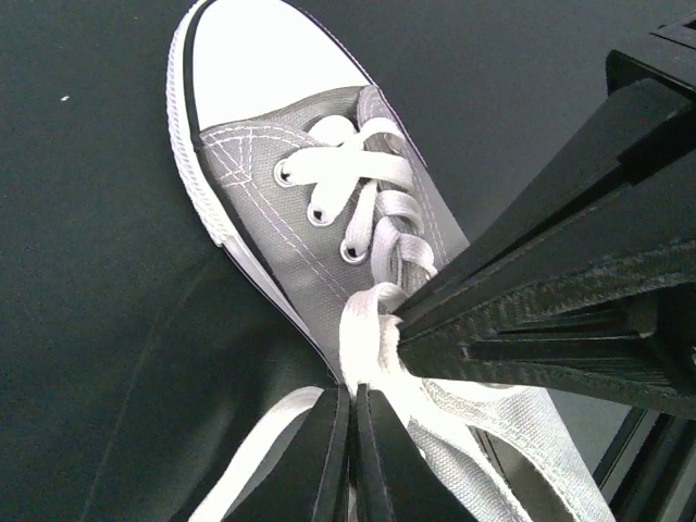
Looking through the camera, the white toe cap at <256, 54> is about 147 millimeters away.
From the look of it, the surface at <9, 199> is 145 millimeters from the camera.
The distance between the lens and the surface at <3, 178> is 146 millimeters.
From the look of it, the surface at <334, 214> is 133 millimeters from the camera.
The image puts the surface at <494, 364> at a depth of 101 millimeters.
The distance between the lens and the surface at <258, 244> is 139 millimeters.
Relative to the camera, the surface at <211, 344> sits at a depth of 157 millimeters.
